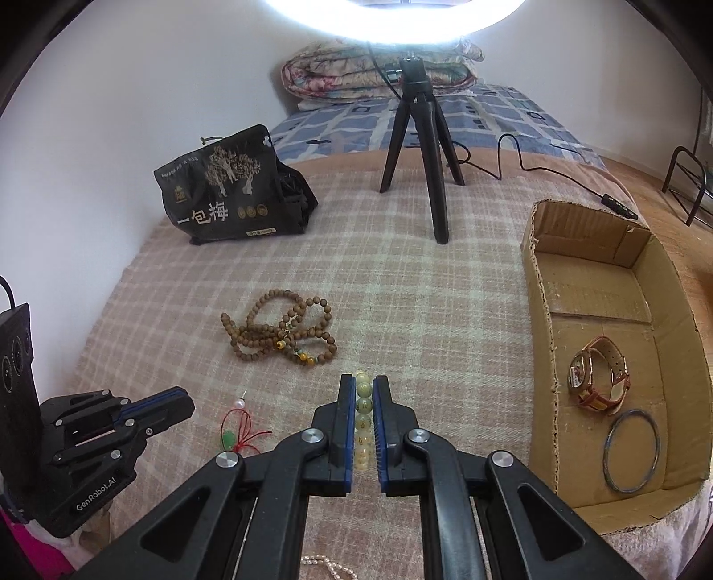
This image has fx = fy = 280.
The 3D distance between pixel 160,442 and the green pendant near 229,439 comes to ten centimetres.
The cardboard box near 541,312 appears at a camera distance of fifteen centimetres.
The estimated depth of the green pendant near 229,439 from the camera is twenty centimetres.
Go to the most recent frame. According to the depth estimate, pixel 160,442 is twenty centimetres from the camera.
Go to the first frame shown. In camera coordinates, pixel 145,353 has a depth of twenty-eight centimetres.
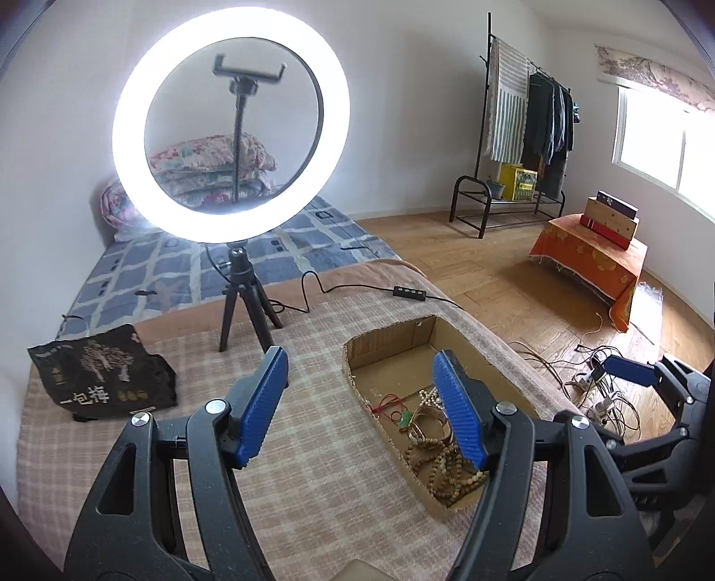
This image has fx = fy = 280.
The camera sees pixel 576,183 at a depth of two hundred seven centimetres.
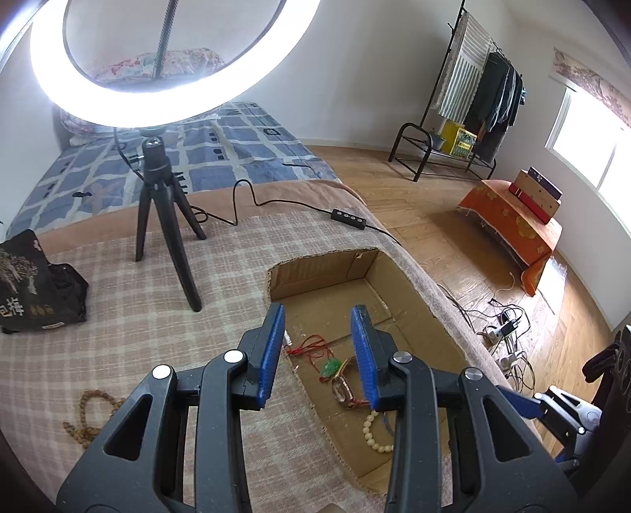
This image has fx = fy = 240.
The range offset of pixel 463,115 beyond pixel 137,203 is one hundred fourteen centimetres.
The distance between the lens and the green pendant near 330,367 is twenty-five centimetres.
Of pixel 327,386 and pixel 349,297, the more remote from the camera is pixel 349,297.
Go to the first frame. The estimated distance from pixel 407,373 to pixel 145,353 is thirty-two centimetres.
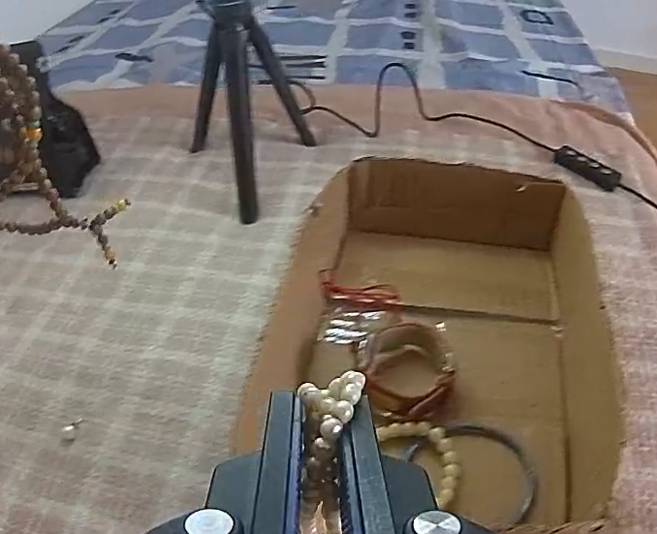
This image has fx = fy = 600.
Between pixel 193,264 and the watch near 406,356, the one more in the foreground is the watch near 406,356.
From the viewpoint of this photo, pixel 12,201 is fifty-one centimetres away.
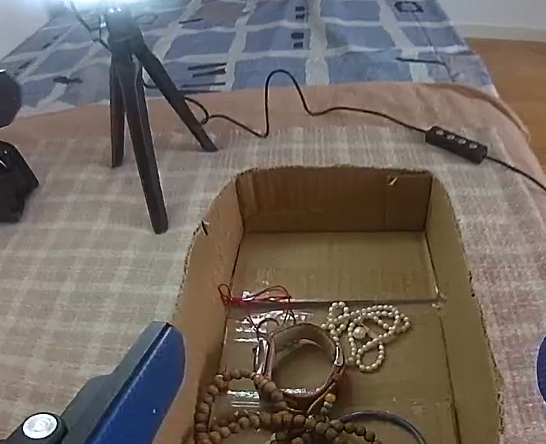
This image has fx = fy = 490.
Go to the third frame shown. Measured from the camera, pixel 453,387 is six centimetres away.
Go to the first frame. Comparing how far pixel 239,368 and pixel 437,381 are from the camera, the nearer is pixel 437,381.
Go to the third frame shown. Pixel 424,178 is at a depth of one hundred seventy-five centimetres.
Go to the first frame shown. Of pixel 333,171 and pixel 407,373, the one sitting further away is pixel 333,171.
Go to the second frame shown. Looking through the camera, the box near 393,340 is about forty-one centimetres away.
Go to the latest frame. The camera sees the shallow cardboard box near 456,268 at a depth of thirty centimetres.
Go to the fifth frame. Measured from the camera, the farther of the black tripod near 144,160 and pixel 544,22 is pixel 544,22.
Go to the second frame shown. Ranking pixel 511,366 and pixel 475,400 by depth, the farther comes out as pixel 511,366.
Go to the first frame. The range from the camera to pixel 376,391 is eleven centimetres.
